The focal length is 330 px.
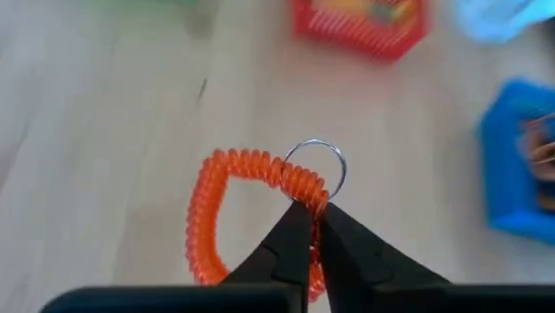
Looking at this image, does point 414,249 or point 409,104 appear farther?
point 409,104

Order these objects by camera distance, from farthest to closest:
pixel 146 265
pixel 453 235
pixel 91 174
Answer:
pixel 453 235 → pixel 91 174 → pixel 146 265

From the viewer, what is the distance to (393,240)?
28.0 centimetres

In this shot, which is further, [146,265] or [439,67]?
[439,67]

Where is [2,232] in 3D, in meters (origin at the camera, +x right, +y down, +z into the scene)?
(-0.198, 0.055, 0.239)

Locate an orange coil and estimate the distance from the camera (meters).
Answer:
[202,227], 0.110 meters

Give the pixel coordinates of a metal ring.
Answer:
(319,167)

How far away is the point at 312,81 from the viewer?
35.2cm

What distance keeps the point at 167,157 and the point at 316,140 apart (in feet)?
0.444

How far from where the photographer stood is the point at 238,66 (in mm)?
345

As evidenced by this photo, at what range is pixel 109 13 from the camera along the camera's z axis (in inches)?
13.88

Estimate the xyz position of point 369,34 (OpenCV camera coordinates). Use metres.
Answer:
(0.101, -0.133, 0.358)

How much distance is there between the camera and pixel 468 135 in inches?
13.78

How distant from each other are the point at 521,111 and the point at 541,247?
0.460ft

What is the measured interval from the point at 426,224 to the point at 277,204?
0.137m

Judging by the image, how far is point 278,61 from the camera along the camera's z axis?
0.358m

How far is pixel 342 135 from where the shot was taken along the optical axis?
0.325 m

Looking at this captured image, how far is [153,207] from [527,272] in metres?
0.330

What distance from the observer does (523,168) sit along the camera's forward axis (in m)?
0.269
